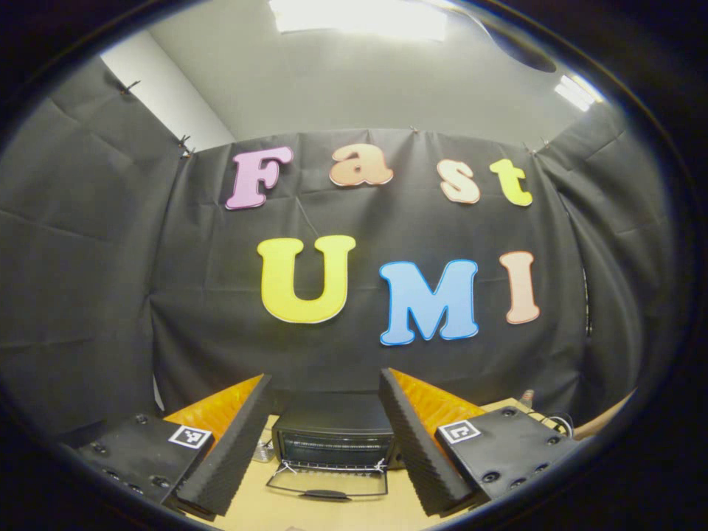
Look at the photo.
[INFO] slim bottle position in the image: no slim bottle in this image
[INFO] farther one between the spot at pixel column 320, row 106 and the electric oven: the spot at pixel column 320, row 106
